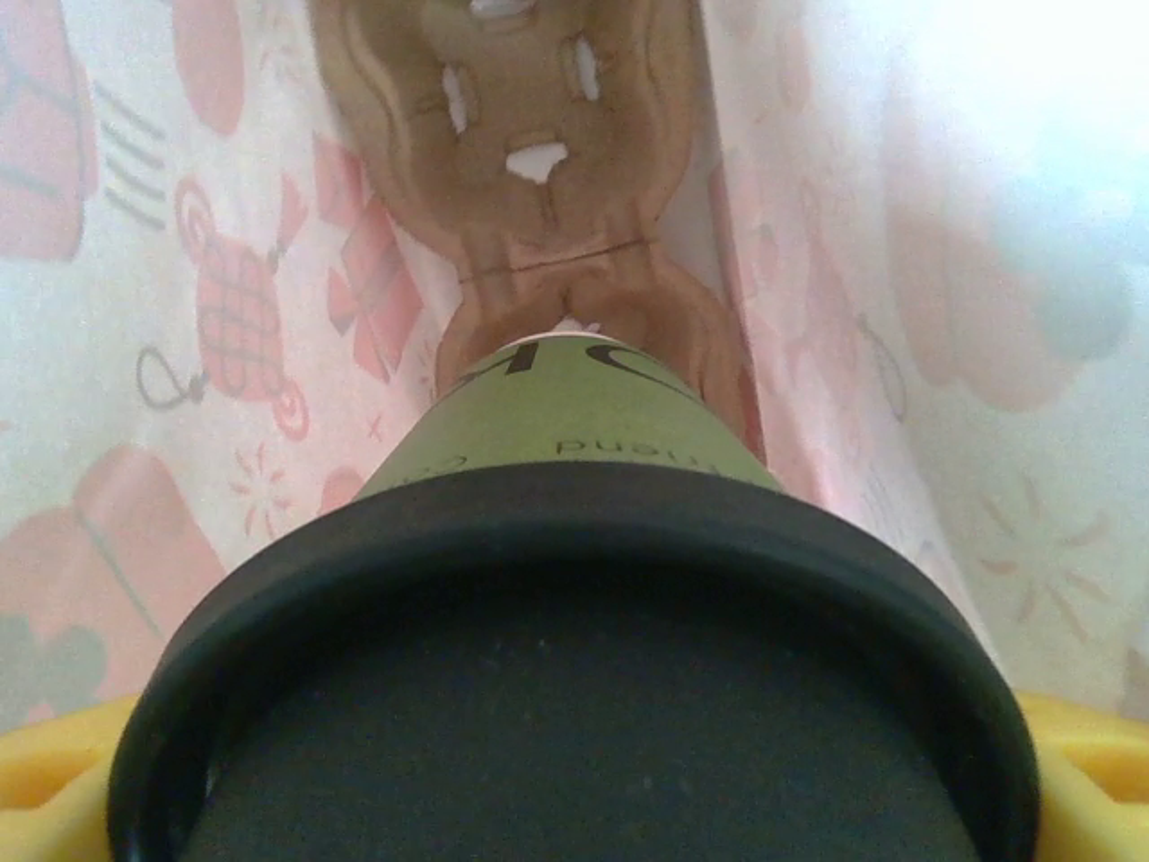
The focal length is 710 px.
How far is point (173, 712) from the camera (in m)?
0.06
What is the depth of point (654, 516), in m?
0.06
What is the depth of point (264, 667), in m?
0.06
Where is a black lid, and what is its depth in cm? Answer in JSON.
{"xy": [787, 668], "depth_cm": 5.8}
